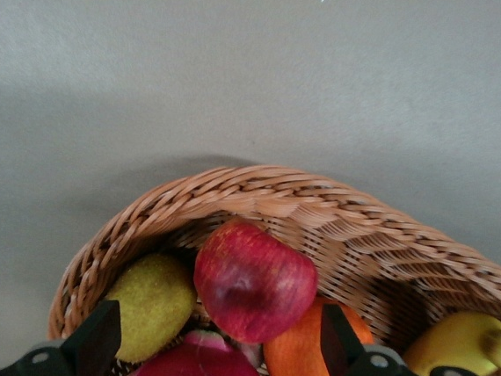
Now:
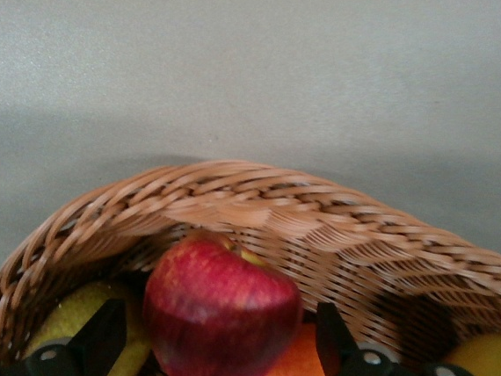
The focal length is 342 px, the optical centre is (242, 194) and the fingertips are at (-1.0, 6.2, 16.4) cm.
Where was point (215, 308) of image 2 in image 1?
[256, 272]
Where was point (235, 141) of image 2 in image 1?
[268, 146]
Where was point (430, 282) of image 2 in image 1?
[418, 269]
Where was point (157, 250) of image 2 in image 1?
[199, 232]
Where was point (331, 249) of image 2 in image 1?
[341, 239]
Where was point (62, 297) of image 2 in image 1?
[131, 263]
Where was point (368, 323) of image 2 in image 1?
[366, 301]
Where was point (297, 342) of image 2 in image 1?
[311, 307]
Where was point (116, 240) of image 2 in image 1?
[175, 221]
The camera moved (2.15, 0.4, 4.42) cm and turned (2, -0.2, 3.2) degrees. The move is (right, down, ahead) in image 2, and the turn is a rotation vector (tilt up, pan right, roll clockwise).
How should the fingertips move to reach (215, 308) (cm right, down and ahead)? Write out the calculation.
In image 1: (256, 272)
Lens distortion: small
Corrected for the turn = (256, 272) rotated by (-2, 0.2, -3.2) degrees = (262, 284)
Disparity in x = 262 − 215 = 47 px
Pixels from centre = 262 − 242 = 20 px
Depth = (focal length × move right − pixels from centre × move ahead) ÷ disparity = (342 × 2.15 − 20 × 4.42) ÷ 47 = (735.3 − 88.4) ÷ 47 = 646.9 ÷ 47 = 13.8 cm
Right of the camera = (x − centre x) × depth ÷ focal length = (215 − 242) × 13.8 ÷ 342 = -1.1 cm
Down from the camera = (y − centre y) × depth ÷ focal length = (308 − 194) × 13.8 ÷ 342 = 4.6 cm
From the fingertips = (right, down, depth) − fingertips = (-1.1, 4.6, 13.8) − (-1.0, 6.2, 16.4) = (-0.1, -1.6, -2.6) cm
Between the fingers? no
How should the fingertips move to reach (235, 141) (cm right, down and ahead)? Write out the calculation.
In image 1: (268, 146)
Lens distortion: small
Corrected for the turn = (268, 146) rotated by (-2, 0.2, -3.2) degrees = (267, 157)
Disparity in x = 267 − 235 = 32 px
Pixels from centre = 267 − 242 = 25 px
Depth = (focal length × move right − pixels from centre × move ahead) ÷ disparity = (342 × 2.15 − 25 × 4.42) ÷ 32 = (735.3 − 110.5) ÷ 32 = 624.8 ÷ 32 = 19.5 cm
Right of the camera = (x − centre x) × depth ÷ focal length = (235 − 242) × 19.5 ÷ 342 = -0.4 cm
Down from the camera = (y − centre y) × depth ÷ focal length = (141 − 194) × 19.5 ÷ 342 = -3.0 cm
From the fingertips = (right, down, depth) − fingertips = (-0.4, -3.0, 19.5) − (-1.0, 6.2, 16.4) = (0.6, -9.2, 3.1) cm
Between the fingers? no
